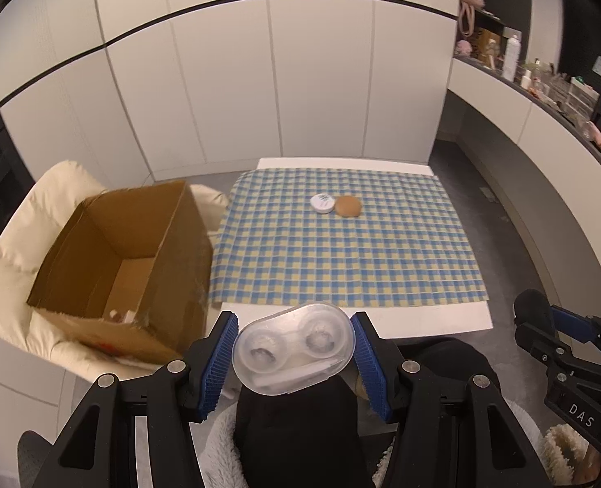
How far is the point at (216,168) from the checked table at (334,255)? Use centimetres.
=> 123.2
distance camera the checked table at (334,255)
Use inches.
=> 20.1
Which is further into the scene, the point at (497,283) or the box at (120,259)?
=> point at (497,283)
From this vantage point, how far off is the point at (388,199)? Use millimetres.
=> 619
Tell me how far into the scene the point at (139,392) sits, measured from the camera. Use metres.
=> 0.060
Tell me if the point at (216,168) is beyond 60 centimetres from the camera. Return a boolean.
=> True
